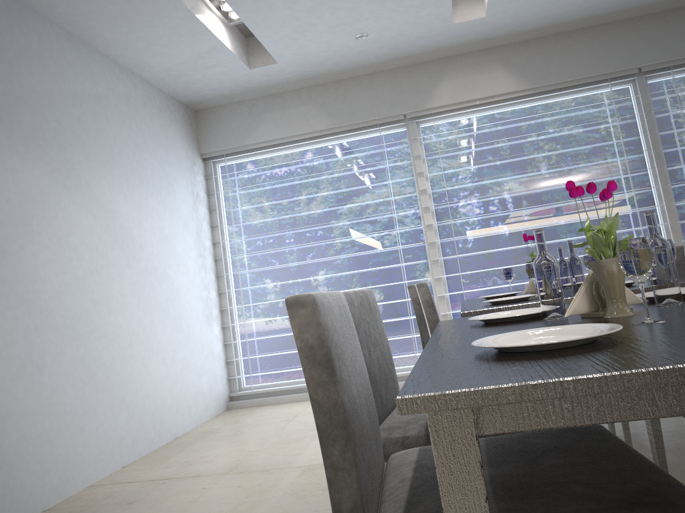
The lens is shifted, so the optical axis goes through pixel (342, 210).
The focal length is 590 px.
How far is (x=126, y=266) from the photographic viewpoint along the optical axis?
3.64 meters

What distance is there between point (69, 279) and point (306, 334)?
2.69 metres

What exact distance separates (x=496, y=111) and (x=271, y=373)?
280 centimetres

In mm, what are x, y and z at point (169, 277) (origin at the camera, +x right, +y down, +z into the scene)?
(-1212, 474, 4145)

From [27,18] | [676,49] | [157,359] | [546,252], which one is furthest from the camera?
[676,49]

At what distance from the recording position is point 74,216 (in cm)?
322

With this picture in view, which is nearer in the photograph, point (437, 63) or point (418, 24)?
point (418, 24)

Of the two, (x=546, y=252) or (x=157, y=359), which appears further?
(x=157, y=359)

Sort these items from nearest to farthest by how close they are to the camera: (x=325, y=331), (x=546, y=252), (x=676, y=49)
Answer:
(x=325, y=331) < (x=546, y=252) < (x=676, y=49)

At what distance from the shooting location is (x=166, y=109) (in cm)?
456

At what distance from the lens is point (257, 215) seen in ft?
16.5

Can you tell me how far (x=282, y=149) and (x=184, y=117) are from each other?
842 mm

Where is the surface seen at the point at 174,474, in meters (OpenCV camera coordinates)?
(-0.84, 1.32, 2.95)

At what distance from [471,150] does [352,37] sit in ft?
4.48

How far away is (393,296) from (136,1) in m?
2.83

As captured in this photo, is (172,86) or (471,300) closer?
(471,300)

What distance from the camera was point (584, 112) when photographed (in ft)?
15.1

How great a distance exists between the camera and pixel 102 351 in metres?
3.26

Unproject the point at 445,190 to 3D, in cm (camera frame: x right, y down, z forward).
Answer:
(83, -16, 474)

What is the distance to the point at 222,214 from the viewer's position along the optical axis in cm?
506

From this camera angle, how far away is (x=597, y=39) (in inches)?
176

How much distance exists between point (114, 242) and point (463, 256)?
258 centimetres

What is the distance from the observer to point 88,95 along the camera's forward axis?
3.55 m
